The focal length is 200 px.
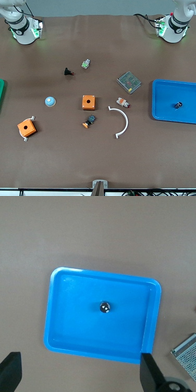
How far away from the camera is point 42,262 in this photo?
2.067 feet

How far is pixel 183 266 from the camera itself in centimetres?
62.6

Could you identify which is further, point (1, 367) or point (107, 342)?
point (107, 342)

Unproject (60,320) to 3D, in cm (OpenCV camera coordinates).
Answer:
(-12.1, 8.5, 64.6)

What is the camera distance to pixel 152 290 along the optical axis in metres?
0.618

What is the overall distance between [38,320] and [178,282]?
45.9 centimetres

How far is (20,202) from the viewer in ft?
2.012

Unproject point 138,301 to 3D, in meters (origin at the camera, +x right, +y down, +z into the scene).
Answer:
(0.126, 0.022, 0.637)

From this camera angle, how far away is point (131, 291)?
63.4 cm

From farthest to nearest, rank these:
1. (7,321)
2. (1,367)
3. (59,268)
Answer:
1. (7,321)
2. (59,268)
3. (1,367)

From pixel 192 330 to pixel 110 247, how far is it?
36.9cm

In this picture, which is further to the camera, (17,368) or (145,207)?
(145,207)

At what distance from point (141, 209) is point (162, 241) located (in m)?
0.117

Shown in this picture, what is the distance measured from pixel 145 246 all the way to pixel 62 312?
33.1 centimetres

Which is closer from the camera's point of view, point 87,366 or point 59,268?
point 59,268

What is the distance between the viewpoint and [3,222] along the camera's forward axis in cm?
62.0

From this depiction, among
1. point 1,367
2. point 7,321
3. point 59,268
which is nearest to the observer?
point 1,367

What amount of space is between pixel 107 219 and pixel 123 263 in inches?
5.63

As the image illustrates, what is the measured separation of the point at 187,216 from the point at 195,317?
12.29 inches

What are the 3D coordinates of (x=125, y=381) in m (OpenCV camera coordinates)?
(0.090, 0.282, 0.662)

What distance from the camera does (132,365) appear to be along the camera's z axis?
2.155 ft

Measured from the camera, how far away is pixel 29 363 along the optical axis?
2.168 ft

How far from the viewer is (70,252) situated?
0.626 meters
